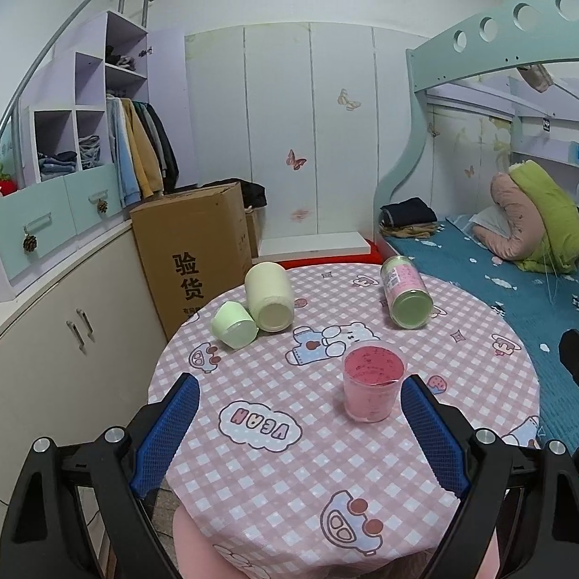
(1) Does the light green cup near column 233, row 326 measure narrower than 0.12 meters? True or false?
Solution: True
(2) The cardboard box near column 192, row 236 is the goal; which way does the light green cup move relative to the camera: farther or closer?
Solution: Farther
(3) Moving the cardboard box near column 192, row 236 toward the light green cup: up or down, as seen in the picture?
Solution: Down
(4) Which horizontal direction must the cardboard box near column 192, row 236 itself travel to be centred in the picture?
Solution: Right
